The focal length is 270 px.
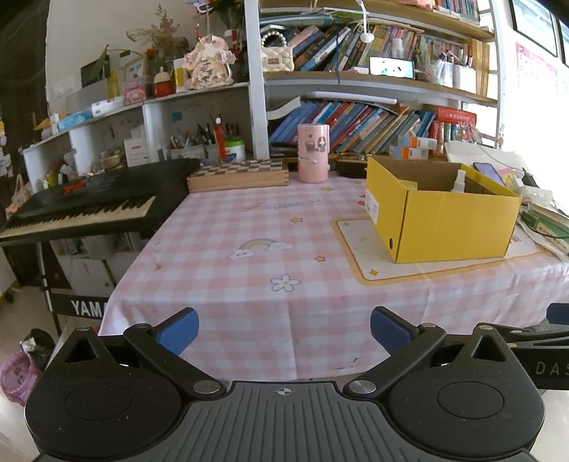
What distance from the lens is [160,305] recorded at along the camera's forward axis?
0.338 metres

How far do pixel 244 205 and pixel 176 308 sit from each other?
0.330 meters

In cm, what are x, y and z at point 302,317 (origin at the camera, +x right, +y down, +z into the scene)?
(2.3, 9.7, 34.7)

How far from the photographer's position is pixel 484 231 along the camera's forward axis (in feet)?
1.129

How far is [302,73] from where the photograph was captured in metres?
0.704

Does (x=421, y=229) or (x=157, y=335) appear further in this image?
(x=421, y=229)

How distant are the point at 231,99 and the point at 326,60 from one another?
424 millimetres

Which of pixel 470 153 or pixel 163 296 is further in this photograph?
pixel 470 153

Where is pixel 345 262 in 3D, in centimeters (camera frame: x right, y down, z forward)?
(8.9, 2.7, 39.3)

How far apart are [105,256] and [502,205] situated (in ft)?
4.583

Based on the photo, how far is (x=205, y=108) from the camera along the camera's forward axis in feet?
3.225

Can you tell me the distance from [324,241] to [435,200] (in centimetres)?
19.9

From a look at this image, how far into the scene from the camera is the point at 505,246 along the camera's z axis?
1.179 feet

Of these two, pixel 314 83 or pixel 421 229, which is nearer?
pixel 421 229

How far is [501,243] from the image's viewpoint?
35.5 cm

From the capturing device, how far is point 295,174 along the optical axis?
80.9 cm

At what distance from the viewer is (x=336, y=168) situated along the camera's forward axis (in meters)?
0.774

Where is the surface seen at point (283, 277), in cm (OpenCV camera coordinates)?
(-0.4, 4.5, 37.2)

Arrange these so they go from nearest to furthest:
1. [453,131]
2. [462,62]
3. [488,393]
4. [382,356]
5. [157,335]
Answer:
[488,393] → [157,335] → [382,356] → [462,62] → [453,131]

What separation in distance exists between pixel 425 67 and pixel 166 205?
3.098 feet

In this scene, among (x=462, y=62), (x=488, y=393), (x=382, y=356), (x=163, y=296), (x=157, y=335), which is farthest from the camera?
(x=462, y=62)

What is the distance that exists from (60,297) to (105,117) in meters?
0.824

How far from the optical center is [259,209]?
583 mm
